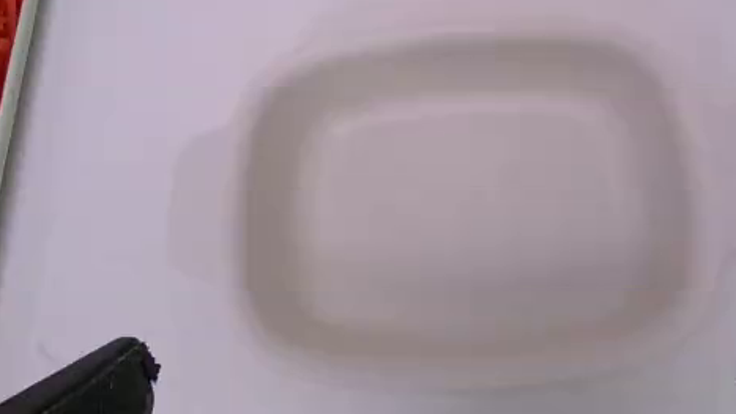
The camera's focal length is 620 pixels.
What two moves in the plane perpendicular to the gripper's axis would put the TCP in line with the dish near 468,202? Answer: right 0.009 metres; down 0.072 metres
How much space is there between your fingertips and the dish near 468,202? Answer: 0.184 metres
